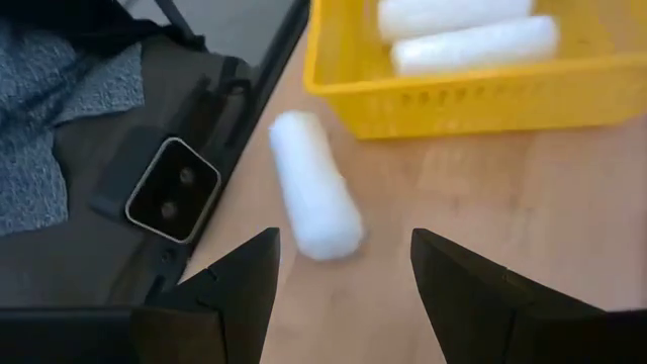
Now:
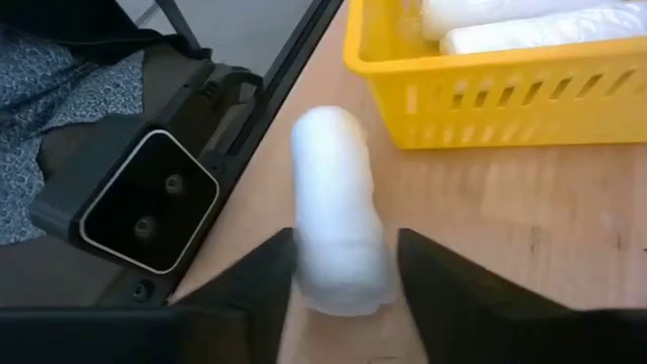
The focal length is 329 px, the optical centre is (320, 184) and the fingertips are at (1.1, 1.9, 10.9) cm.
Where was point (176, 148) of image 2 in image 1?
[186, 149]
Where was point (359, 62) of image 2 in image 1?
[314, 86]
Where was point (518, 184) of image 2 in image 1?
[447, 163]
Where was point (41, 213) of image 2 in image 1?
[100, 203]
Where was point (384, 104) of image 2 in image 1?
[339, 113]
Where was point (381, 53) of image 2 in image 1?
[336, 74]
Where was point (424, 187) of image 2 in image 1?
[377, 167]
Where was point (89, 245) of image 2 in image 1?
[132, 223]
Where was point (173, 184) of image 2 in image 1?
[185, 176]
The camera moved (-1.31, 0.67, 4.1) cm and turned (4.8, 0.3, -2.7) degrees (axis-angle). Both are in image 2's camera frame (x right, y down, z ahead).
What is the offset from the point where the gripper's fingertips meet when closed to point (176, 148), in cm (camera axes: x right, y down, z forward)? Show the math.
Match in image 1: (186, 149)
Lens distortion: small
Without the rotation = (186, 149) rotated by (-4.8, -0.3, 2.7) degrees = (186, 170)
Shift in y = 170 - 148 = 22 px
Pixels from centre = 170 - 184 = -14 px
Depth = (focal length * move down - pixels from centre * move ahead) / shift = (329 * 0.67 - (-14) * 4.1) / 22 = (220.43 - (-57.4)) / 22 = 277.83 / 22 = 12.6 cm
Right of the camera = (x - centre x) * depth / focal length = (176 - 320) * 12.6 / 329 = -5.5 cm
Down from the camera = (y - centre y) * depth / focal length = (148 - 184) * 12.6 / 329 = -1.4 cm
Offset = (right, down, depth) - fingertips = (-5.5, -1.4, 12.6) - (1.1, 1.9, 10.9) = (-6.6, -3.3, 1.7) cm
Between the fingers? no
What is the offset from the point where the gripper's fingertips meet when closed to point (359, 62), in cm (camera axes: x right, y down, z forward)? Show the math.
Match in image 1: (314, 86)
Lens distortion: small
Without the rotation = (314, 86) rotated by (-4.8, -0.3, 2.7) degrees = (316, 115)
Shift in y = 115 - 62 = 53 px
Pixels from centre = 115 - 184 = -69 px
Depth = (focal length * move down - pixels from centre * move ahead) / shift = (329 * 0.67 - (-69) * 4.1) / 53 = (220.43 - (-282.9)) / 53 = 503.33 / 53 = 9.5 cm
Right of the camera = (x - centre x) * depth / focal length = (359 - 320) * 9.5 / 329 = 1.1 cm
Down from the camera = (y - centre y) * depth / focal length = (62 - 184) * 9.5 / 329 = -3.5 cm
Offset = (right, down, depth) - fingertips = (1.1, -3.5, 9.5) - (1.1, 1.9, 10.9) = (0.0, -5.4, -1.4) cm
Between the fingers? no
